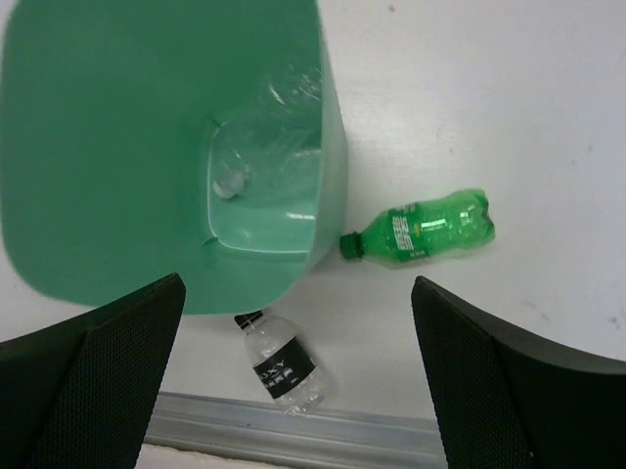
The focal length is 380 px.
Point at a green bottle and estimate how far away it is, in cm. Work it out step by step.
Pixel: (428, 229)
Opposite edges: (340, 247), (487, 214)
Size in the image = √((487 - 340)² + (247 - 214)²) = 151 px
Actual size ≈ 15.5 cm
Distance = focal length × actual size / size in the image = 380 × 15.5 / 151 = 39.0 cm
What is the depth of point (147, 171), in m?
0.372
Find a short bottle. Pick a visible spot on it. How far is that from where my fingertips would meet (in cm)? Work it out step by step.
Where the fingertips would meet: at (297, 283), depth ≈ 14.9 cm
Short bottle: at (288, 371), depth ≈ 41.8 cm
Forward = object depth - fingertip depth = 41.8 - 14.9 = 26.9 cm
Right of the fingertips ≈ -2.1 cm
Down from the fingertips ≈ 12.7 cm
Total distance = √(forward² + right² + down²) = √(26.9² + (-2.1)² + 12.7²) = 29.8 cm
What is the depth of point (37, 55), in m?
0.249
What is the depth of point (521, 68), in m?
0.414
